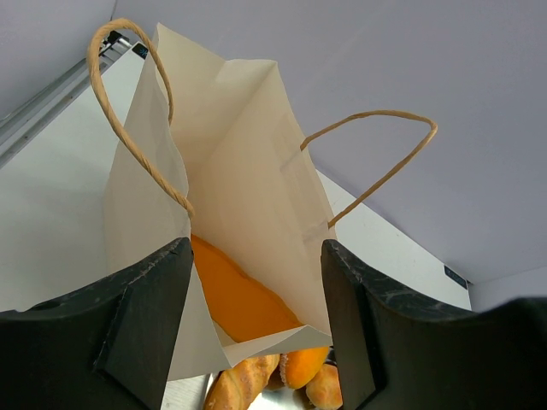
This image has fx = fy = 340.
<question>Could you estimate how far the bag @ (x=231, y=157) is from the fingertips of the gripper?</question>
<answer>0.262m</answer>
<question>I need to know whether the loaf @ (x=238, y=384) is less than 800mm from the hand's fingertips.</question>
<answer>yep</answer>
